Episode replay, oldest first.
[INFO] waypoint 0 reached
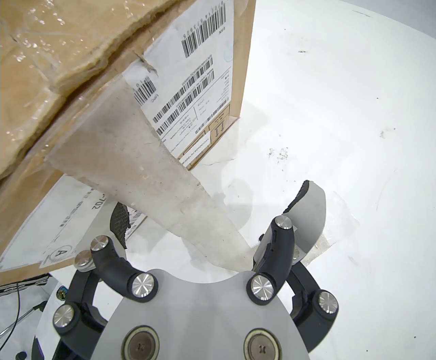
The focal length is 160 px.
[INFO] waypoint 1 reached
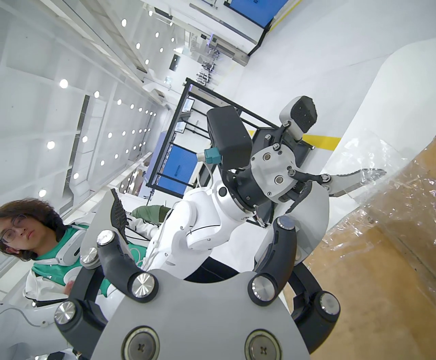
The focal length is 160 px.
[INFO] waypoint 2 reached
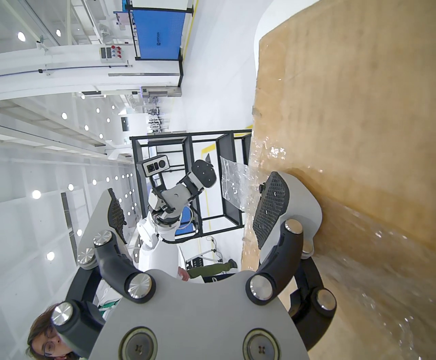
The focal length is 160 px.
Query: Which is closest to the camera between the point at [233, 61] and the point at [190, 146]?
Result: the point at [190, 146]
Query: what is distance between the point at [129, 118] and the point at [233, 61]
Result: approx. 178.8 in
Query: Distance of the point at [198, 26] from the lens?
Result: approx. 101.9 in
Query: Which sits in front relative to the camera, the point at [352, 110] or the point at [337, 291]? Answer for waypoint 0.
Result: the point at [337, 291]
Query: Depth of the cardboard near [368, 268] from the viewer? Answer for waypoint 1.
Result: approx. 8.6 in
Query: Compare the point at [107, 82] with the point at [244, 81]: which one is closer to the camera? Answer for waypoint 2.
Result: the point at [244, 81]
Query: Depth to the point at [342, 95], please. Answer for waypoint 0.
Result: approx. 8.5 in
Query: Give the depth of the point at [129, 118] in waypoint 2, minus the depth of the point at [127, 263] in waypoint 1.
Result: 203.3 in
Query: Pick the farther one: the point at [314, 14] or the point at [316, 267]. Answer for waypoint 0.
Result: the point at [314, 14]
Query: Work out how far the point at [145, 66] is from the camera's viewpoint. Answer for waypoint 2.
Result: approx. 145.8 in
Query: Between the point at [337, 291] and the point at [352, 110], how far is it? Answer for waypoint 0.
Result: approx. 8.9 in
